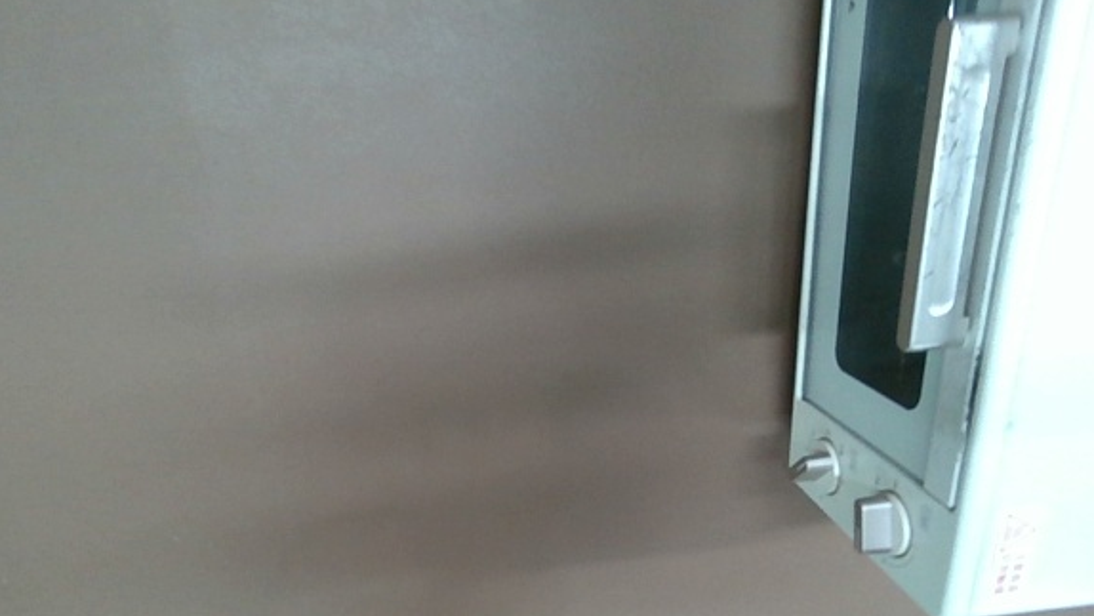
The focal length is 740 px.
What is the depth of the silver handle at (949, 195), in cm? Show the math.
True span ≈ 13.1 cm
Edge pixels: (924, 349), (979, 18)
Span in pixels = √((979 - 924)² + (349 - 18)²) = 336 px
Depth = focal length · true span / span in pixels = 740 · 13.1 / 336 = 28.9 cm
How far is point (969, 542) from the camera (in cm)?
34.8
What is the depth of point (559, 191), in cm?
47.4
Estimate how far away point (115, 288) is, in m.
0.472
